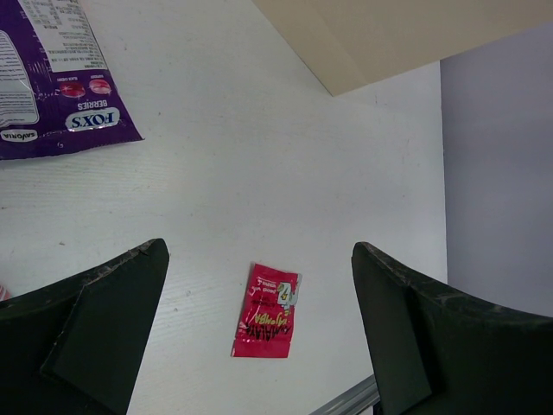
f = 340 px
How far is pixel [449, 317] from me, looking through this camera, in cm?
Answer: 6.8cm
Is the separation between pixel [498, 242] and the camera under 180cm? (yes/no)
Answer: Yes
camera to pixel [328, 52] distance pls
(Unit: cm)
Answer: 41.6cm
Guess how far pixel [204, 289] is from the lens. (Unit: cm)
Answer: 36.0cm
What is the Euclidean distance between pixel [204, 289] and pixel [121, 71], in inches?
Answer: 8.9in
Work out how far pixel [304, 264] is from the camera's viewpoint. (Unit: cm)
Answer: 46.0cm
